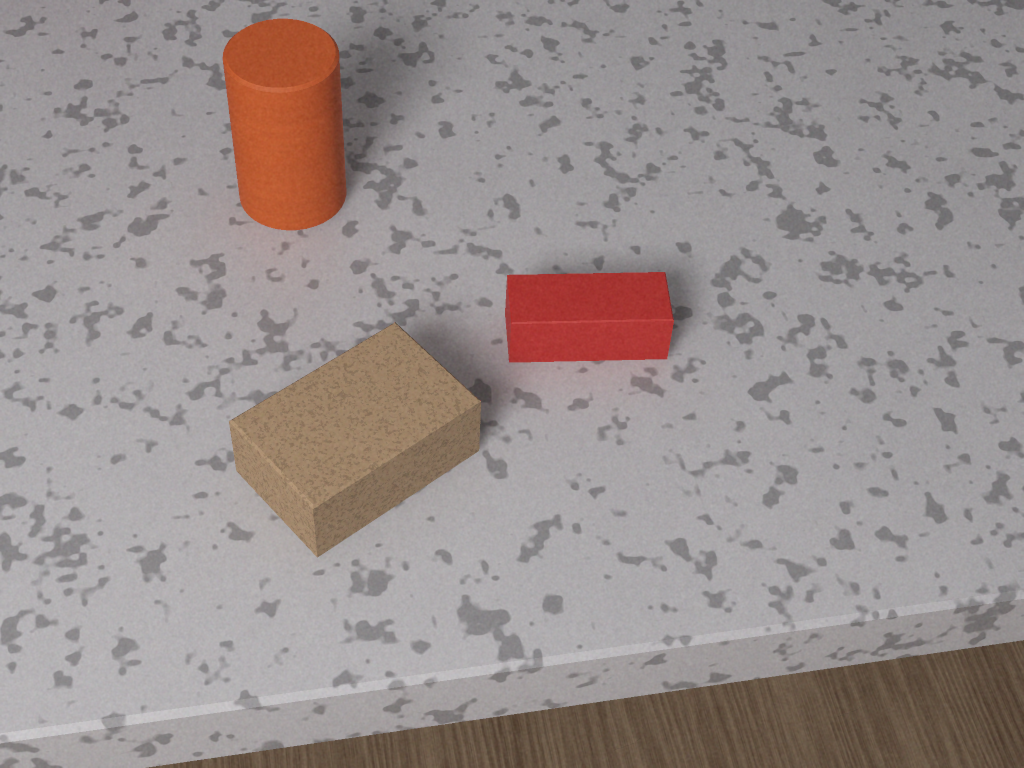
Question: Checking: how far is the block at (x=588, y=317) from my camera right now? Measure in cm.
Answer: 52.2 centimeters.

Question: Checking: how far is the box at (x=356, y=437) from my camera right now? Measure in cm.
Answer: 47.8 centimeters.

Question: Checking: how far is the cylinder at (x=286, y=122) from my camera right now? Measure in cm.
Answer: 53.1 centimeters.

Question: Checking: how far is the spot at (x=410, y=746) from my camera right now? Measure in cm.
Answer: 119.5 centimeters.

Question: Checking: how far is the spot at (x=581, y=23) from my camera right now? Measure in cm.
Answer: 65.4 centimeters.

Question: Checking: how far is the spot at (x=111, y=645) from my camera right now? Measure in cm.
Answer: 46.0 centimeters.

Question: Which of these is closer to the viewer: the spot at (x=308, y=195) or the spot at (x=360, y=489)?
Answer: The spot at (x=360, y=489).

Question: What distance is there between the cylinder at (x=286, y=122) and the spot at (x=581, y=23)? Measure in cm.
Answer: 17.1 centimeters.

